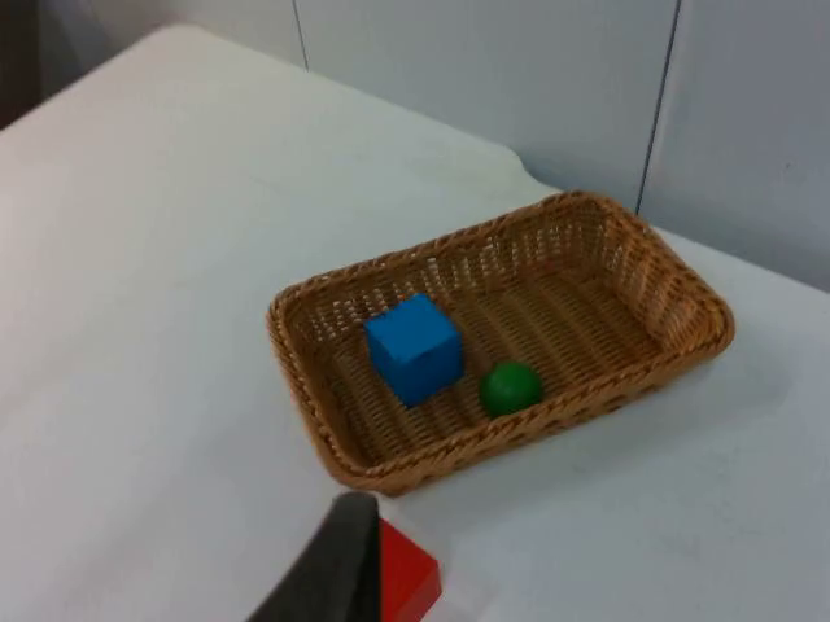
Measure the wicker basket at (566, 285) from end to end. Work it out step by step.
Real size ≈ 29.7 cm
Edge pixels: (300, 407), (679, 260)
Size in pixels = √((679 - 300)² + (407 - 260)²) = 407 px
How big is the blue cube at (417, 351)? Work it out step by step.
Real size ≈ 6.8 cm
Edge pixels: (391, 310), (440, 388)
Size in pixels = √((440 - 391)² + (388 - 310)²) = 92 px
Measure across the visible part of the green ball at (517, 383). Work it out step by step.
Real size ≈ 4.3 cm
Edge pixels: (480, 396), (538, 377)
Size in pixels = √((538 - 480)² + (396 - 377)²) = 61 px
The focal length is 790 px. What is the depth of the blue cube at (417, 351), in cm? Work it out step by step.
Depth = focal length · real size / size in pixels = 790 · 6.8 / 92 = 58.4 cm
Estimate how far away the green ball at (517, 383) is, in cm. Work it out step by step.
Depth = focal length · real size / size in pixels = 790 · 4.3 / 61 = 55.7 cm
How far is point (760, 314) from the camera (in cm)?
63.3
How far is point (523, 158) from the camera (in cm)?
79.0
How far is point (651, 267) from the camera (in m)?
0.602
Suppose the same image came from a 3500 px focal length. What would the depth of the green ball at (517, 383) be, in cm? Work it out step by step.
Depth = focal length · real size / size in pixels = 3500 · 4.3 / 61 = 246.7 cm
